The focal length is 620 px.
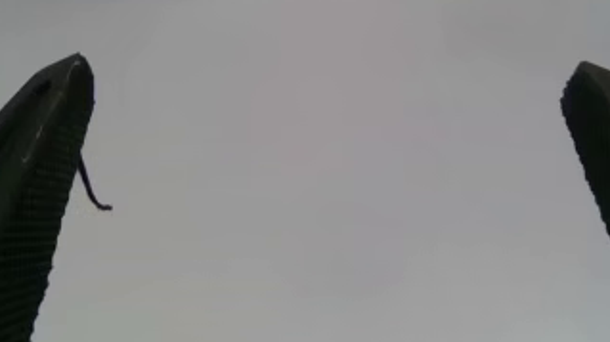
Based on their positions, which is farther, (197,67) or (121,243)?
(197,67)

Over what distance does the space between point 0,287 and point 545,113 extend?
1.092 ft

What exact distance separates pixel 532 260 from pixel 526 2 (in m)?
0.219

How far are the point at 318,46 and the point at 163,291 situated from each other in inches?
7.86

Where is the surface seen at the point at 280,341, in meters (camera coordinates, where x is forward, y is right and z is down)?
(0.272, -0.011, 0.072)

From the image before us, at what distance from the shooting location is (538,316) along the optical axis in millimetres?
275

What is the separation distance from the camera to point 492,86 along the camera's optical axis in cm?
37.6

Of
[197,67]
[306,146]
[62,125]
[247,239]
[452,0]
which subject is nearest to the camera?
[62,125]

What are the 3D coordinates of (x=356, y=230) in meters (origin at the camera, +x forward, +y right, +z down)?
(0.309, 0.025, 0.028)

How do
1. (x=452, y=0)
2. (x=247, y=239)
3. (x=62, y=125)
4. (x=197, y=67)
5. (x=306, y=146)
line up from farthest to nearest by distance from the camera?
(x=452, y=0) > (x=197, y=67) > (x=306, y=146) > (x=247, y=239) > (x=62, y=125)

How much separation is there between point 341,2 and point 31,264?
1.276ft

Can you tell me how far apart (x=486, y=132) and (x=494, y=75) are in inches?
2.07

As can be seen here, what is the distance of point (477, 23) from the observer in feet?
1.380

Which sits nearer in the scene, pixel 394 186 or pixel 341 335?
pixel 341 335

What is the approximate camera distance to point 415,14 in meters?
0.432

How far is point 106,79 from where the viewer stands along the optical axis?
39.8cm

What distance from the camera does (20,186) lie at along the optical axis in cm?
8.5

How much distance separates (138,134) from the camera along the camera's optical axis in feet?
1.183

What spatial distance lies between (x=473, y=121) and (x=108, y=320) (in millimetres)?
220

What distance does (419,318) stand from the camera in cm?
27.6

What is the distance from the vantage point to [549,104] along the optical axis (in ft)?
1.189

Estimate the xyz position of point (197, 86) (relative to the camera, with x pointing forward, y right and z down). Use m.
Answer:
(0.389, -0.069, -0.054)

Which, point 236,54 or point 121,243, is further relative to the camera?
point 236,54
